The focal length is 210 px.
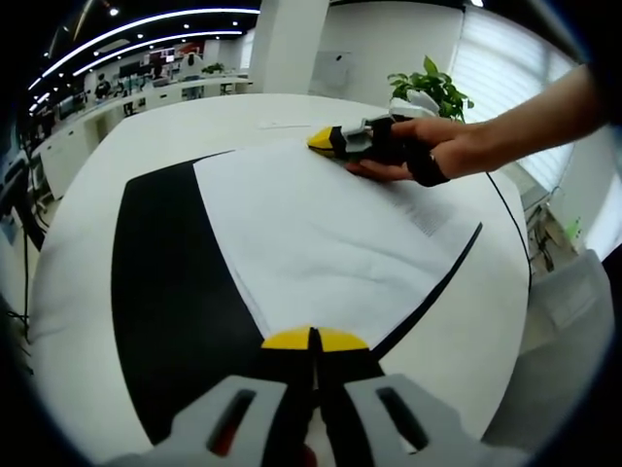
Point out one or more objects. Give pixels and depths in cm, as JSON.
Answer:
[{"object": "blank page", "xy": [311, 224], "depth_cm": 19.0}, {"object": "potted plant", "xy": [428, 87], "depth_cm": 61.6}, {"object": "black cover", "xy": [166, 282], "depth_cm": 12.3}]

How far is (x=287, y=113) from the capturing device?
52.4 cm

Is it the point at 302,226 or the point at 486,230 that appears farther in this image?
the point at 486,230

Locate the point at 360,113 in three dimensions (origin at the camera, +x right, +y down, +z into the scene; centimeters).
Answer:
(20.5, -52.3, 77.0)

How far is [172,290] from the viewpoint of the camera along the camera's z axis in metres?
0.121

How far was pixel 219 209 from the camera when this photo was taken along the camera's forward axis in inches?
7.37

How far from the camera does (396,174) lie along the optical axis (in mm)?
228

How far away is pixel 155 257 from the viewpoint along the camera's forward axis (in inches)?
5.33

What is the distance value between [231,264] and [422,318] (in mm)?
160

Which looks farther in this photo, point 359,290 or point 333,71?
point 333,71

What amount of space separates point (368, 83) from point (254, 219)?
310.7 centimetres

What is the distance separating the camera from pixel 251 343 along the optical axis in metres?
0.110

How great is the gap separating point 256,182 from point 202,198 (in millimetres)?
65

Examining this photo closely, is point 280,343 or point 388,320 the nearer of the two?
point 280,343

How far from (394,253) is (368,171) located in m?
0.127

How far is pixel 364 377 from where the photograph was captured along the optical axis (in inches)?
2.54

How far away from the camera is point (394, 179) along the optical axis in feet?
0.790

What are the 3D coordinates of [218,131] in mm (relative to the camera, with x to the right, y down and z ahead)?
(-194, -207, 350)
